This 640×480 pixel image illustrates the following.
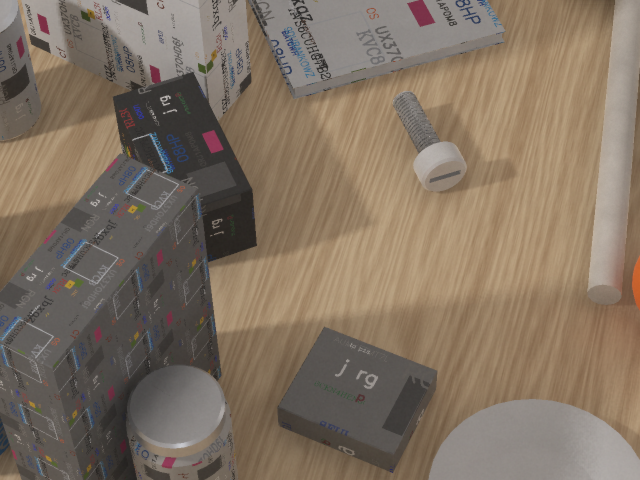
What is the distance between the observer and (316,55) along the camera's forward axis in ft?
4.375

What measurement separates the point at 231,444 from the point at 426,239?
281 millimetres

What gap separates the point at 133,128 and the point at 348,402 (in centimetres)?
27.2

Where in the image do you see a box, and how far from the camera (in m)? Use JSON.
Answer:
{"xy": [357, 399], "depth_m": 1.115}

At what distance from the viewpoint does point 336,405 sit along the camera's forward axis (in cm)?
111.2

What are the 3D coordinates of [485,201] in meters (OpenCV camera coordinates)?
(0.129, -0.030, 1.253)

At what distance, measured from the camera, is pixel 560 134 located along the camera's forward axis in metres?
1.294

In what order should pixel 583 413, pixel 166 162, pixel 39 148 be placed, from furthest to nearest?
pixel 39 148, pixel 166 162, pixel 583 413

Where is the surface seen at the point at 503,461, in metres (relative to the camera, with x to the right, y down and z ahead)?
(0.126, 0.153, 1.108)

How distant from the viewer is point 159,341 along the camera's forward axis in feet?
3.388

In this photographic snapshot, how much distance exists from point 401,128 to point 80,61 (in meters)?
0.275

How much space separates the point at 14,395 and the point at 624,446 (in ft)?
1.368

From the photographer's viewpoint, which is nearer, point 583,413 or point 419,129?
point 583,413

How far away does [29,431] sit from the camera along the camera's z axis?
39.48 inches

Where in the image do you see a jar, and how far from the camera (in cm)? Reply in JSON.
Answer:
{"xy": [180, 426], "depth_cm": 98.9}

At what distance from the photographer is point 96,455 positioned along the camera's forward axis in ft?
3.337

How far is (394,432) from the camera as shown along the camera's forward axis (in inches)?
43.25

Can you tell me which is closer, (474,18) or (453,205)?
(453,205)

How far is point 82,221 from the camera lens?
0.976 m
